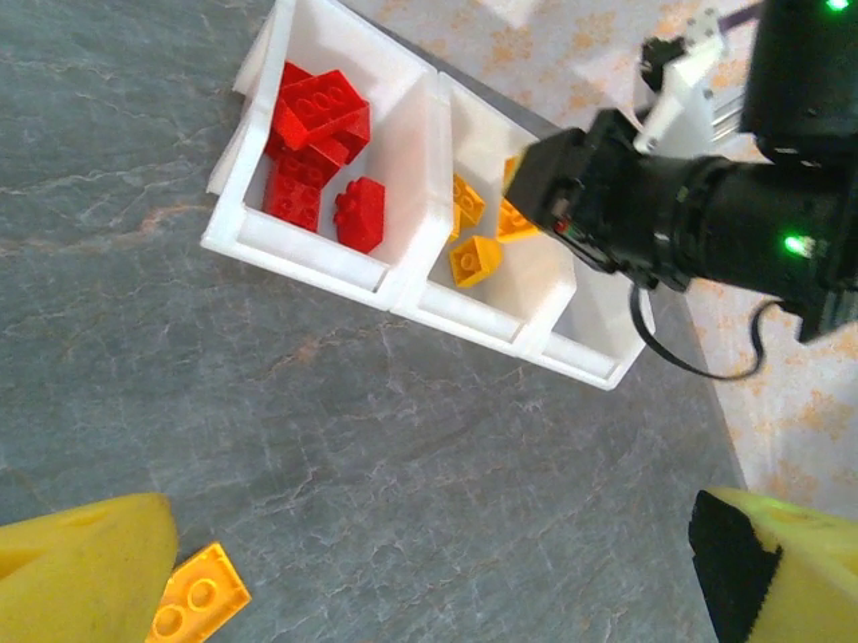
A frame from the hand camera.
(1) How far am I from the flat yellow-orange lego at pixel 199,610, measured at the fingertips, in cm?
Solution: 19.2 centimetres in a straight line.
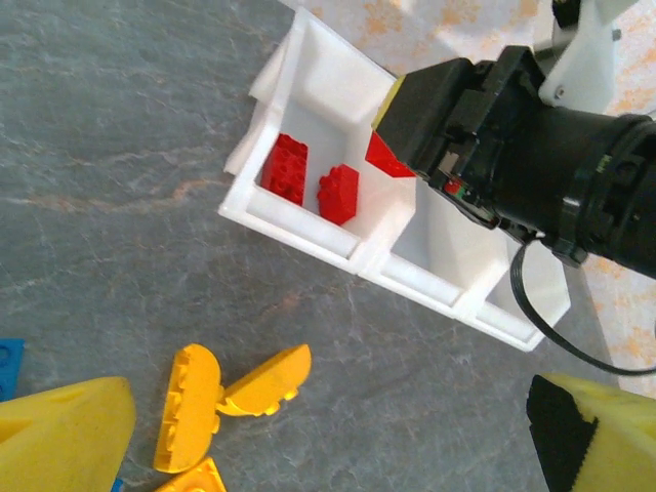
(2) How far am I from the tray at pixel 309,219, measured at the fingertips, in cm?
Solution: 20.6 centimetres in a straight line.
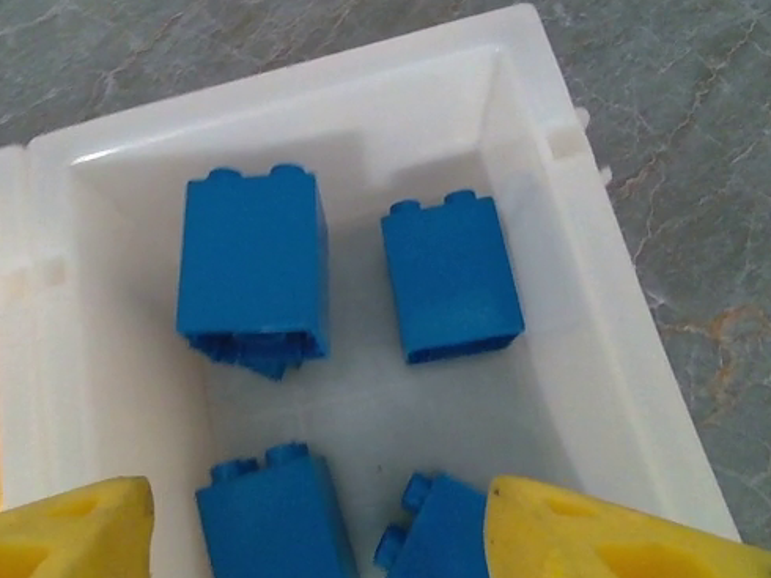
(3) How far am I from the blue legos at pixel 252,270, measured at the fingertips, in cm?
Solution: 6.1 centimetres in a straight line.
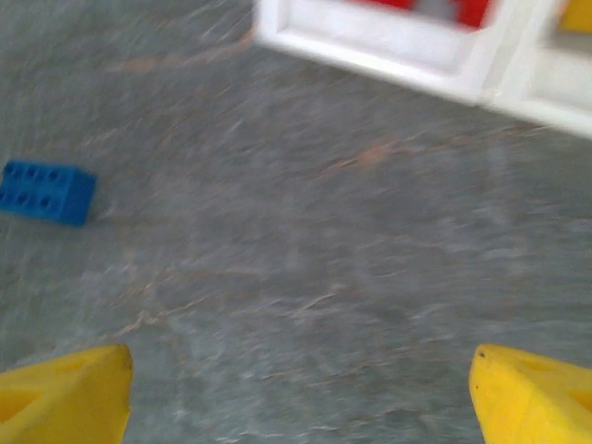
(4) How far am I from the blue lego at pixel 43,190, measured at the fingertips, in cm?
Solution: 20.4 centimetres in a straight line.
